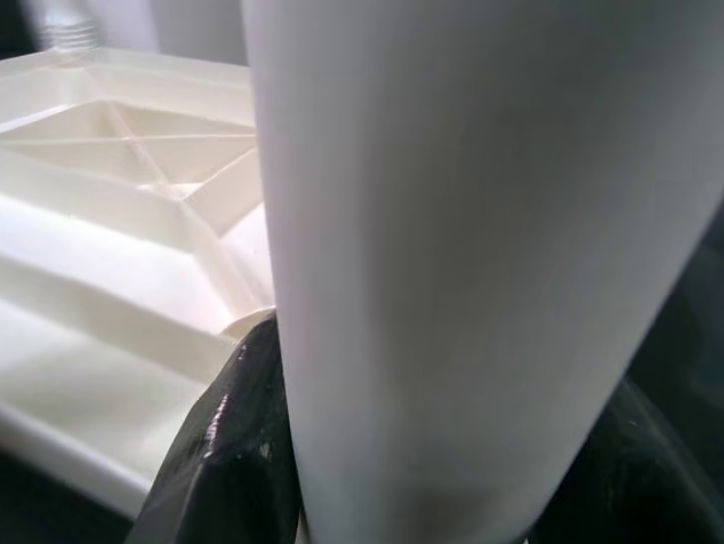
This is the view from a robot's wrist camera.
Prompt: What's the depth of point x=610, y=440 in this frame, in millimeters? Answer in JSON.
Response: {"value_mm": 57}

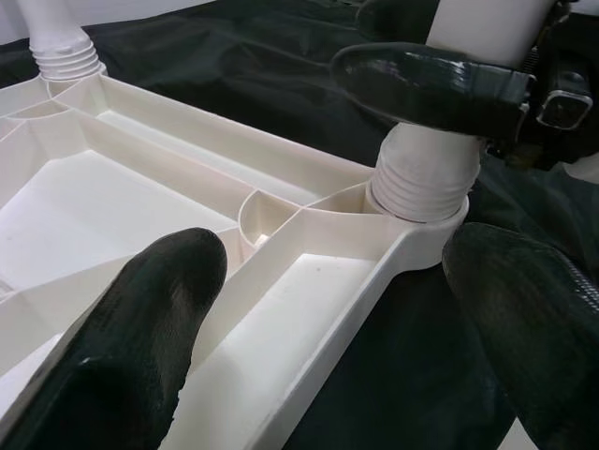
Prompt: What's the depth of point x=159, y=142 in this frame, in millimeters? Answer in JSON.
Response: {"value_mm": 252}

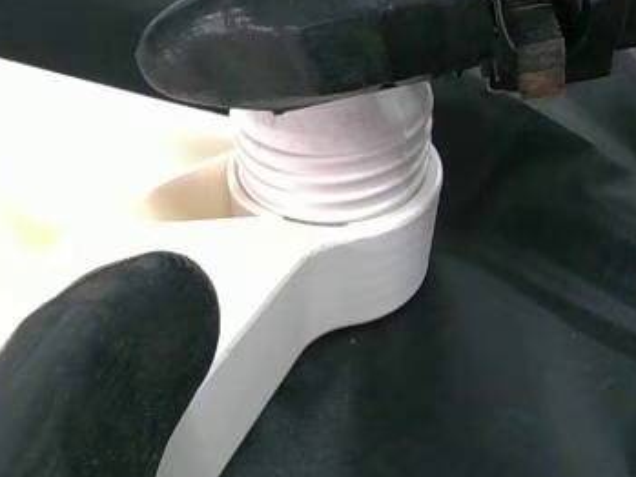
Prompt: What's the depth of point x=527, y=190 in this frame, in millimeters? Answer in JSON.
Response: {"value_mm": 228}

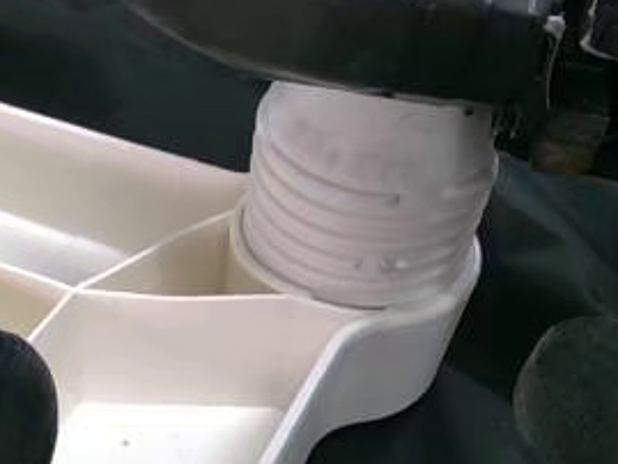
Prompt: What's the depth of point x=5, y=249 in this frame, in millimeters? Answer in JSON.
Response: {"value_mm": 208}

